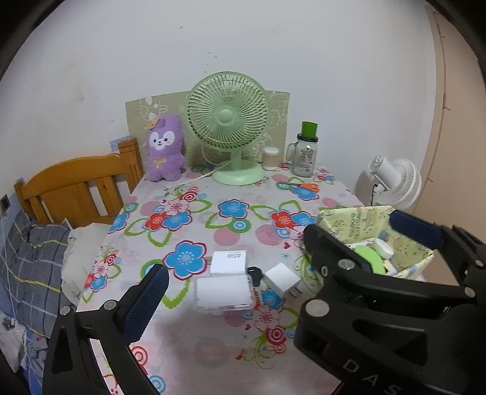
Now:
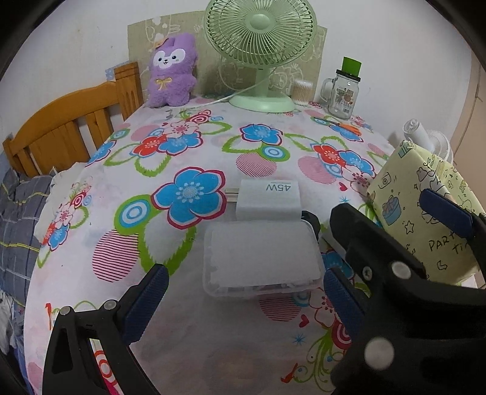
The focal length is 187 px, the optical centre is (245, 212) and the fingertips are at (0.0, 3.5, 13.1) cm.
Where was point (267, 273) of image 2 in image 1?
[226, 300]
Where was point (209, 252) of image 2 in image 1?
[196, 292]
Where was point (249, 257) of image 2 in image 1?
[216, 293]
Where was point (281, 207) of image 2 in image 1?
[235, 267]
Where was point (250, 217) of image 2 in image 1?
[218, 273]
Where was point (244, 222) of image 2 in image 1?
[214, 276]
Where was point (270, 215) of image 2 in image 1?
[228, 272]
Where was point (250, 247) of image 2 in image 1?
[216, 289]
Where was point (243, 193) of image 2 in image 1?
[214, 260]
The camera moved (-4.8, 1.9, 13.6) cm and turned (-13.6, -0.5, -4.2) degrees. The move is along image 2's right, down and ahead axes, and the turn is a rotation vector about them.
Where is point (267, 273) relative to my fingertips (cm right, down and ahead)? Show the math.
Same point in image 1: (226, 300)
Lens distortion: too large to triangulate
Depth by eye ~ 11.6 cm
Right of the camera = (x - centre x) * depth / focal length = (267 - 245) * 11.6 / 187 = 1.4 cm
Down from the camera = (y - centre y) * depth / focal length = (273 - 212) * 11.6 / 187 = 3.8 cm
From the fingertips = (right, down, depth) - fingertips = (1.4, 3.8, 11.6) - (0.0, 3.5, 13.1) = (1.4, 0.3, -1.5) cm
Between the fingers? yes
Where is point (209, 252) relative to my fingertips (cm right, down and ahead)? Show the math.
Same point in image 1: (196, 292)
Lens distortion: too large to triangulate
Depth by eye ~ 12.4 cm
Right of the camera ~ -2.5 cm
Down from the camera ~ 2.8 cm
From the fingertips = (right, down, depth) - fingertips = (-2.5, 2.8, 12.4) - (0.0, 3.5, 13.1) = (-2.5, -0.7, -0.7) cm
Between the fingers? maybe
